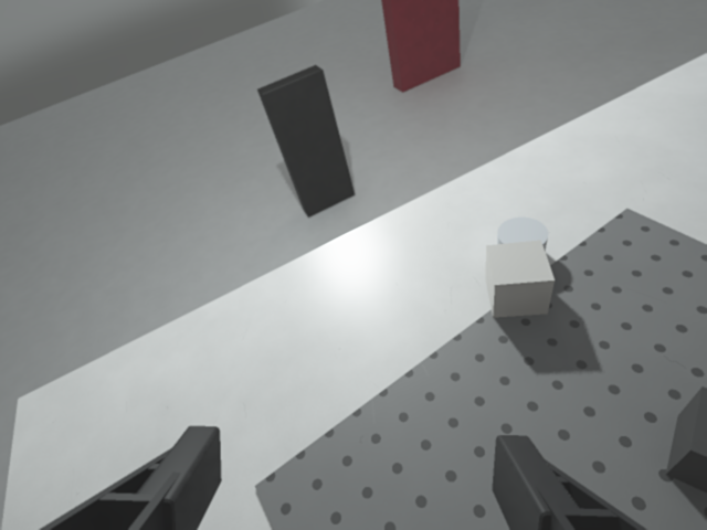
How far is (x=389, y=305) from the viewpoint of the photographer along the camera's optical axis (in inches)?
11.43

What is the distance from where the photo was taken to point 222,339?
0.301 metres

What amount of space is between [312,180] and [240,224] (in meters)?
0.414

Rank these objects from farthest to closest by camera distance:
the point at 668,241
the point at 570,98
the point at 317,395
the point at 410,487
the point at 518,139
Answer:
the point at 570,98 → the point at 518,139 → the point at 668,241 → the point at 317,395 → the point at 410,487

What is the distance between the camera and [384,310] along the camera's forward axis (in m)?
0.288

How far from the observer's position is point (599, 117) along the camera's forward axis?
1.265 ft

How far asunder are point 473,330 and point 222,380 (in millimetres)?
165

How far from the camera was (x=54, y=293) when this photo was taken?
5.962ft

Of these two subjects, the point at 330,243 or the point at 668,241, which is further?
the point at 330,243

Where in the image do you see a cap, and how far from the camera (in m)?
(521, 231), 0.281 m

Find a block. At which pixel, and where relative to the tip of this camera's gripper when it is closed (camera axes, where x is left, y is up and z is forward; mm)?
(518, 278), offset (-94, 52, 111)

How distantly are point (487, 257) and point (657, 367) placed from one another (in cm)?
10.5

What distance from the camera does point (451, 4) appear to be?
86.98 inches

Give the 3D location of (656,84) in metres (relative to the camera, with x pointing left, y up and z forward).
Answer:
(-0.290, 0.173, 0.402)

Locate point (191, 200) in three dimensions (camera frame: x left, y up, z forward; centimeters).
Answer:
(80.5, 32.2, 209.3)

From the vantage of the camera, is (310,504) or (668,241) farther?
(668,241)

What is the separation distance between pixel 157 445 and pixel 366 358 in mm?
137

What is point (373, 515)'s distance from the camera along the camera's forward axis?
0.669ft

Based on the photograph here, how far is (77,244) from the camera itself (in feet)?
6.682
